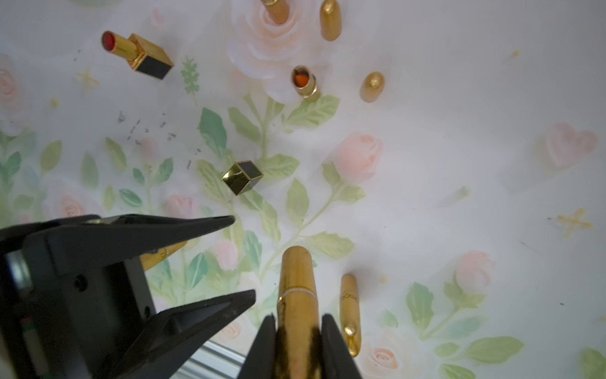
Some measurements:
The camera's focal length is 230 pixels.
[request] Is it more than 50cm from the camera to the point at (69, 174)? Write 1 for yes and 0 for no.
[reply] 0
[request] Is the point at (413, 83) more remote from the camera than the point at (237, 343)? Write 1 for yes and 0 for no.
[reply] 0
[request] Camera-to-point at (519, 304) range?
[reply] 23.8cm
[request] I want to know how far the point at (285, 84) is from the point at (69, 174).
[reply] 31.5cm
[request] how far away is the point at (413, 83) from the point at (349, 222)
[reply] 14.0cm
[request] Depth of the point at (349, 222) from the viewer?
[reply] 25.2cm
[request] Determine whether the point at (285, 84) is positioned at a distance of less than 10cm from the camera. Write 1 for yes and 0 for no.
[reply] 0
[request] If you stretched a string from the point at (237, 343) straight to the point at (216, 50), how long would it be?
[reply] 33.6cm
